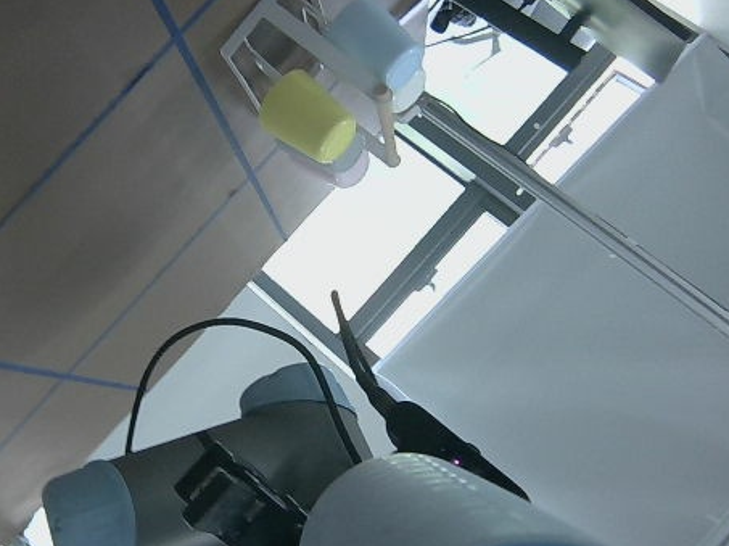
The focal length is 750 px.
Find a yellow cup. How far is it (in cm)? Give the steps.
Position in the image: (300, 115)
Edges: (271, 87), (343, 152)
Span in the image = √((343 − 271)² + (152 − 87)²) = 97 px
Real span ≈ 10.0 cm
Depth = focal length × real span ÷ span in the image = 750 × 10.0 ÷ 97 = 77.3 cm
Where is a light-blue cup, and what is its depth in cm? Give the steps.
Position in the image: (364, 31)
Edges: (343, 11), (411, 76)
Span in the image = √((411 − 343)² + (76 − 11)²) = 94 px
Real span ≈ 9.8 cm
Depth = focal length × real span ÷ span in the image = 750 × 9.8 ÷ 94 = 78.2 cm
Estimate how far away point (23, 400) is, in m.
1.008
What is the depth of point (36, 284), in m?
0.824
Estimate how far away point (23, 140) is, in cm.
64.0
